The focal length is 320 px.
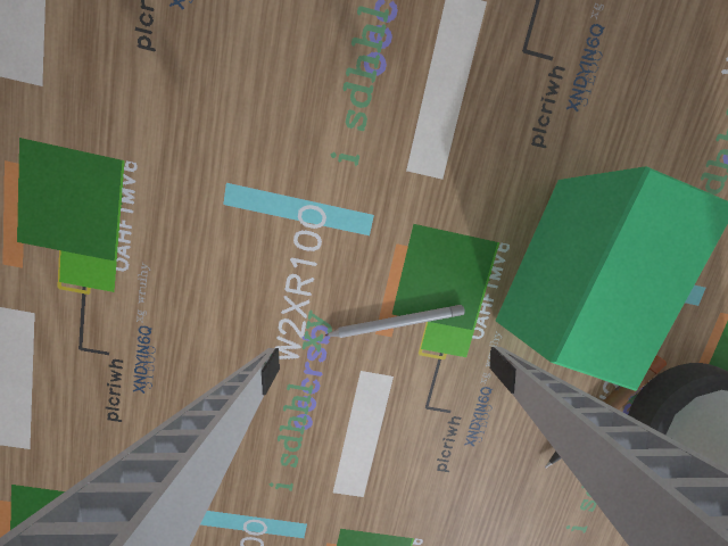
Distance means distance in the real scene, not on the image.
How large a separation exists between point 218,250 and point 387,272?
0.358 ft

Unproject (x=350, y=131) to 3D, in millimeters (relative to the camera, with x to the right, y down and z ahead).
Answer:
(-8, -86, 196)

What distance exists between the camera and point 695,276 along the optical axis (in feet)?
0.51

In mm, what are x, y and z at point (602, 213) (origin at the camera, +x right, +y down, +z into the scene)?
(119, -30, 160)

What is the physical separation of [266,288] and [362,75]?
14.3 centimetres

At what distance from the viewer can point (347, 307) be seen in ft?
0.71

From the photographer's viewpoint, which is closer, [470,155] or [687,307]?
[470,155]

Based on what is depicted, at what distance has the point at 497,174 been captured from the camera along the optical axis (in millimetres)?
204

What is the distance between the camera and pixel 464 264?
0.21m

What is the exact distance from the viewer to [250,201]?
201 mm

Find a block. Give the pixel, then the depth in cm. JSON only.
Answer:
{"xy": [612, 270], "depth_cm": 15.1}

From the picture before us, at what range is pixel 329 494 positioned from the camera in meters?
0.24

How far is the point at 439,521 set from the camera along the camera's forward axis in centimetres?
25.2

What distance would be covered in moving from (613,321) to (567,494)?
183 millimetres

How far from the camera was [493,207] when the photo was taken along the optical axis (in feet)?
0.68

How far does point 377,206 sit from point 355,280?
0.05m

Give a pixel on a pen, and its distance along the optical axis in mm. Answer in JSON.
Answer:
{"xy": [397, 321], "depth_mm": 213}

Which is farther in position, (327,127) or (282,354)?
(282,354)
